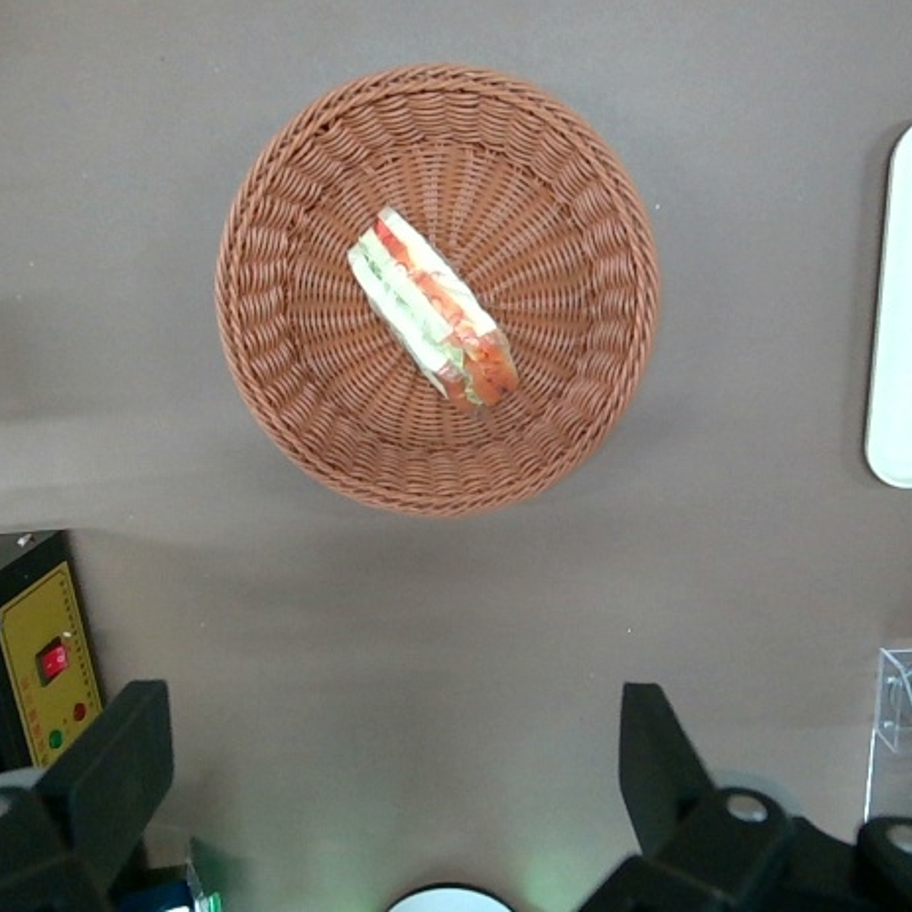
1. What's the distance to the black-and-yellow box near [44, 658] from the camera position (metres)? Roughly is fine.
0.56 metres
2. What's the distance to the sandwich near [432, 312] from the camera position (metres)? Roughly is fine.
0.45 metres
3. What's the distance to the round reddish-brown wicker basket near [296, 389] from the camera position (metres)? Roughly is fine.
0.55 metres
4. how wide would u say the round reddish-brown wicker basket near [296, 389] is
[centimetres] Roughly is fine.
29 centimetres
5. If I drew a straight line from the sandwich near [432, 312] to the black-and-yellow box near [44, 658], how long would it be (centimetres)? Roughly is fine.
39 centimetres
